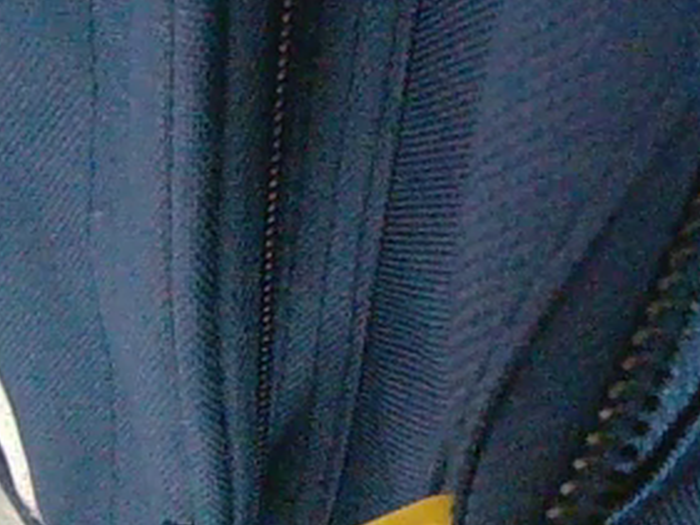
depth at the spot at pixel (624,414): 6.4 cm.
the spot at pixel (554,513) camera distance: 6.6 cm.
depth of the spot at pixel (516,508): 6.7 cm.
camera depth of the spot at pixel (6,516): 61.8 cm.
the spot at pixel (554,513) → the spot at pixel (624,414) length: 0.8 cm.
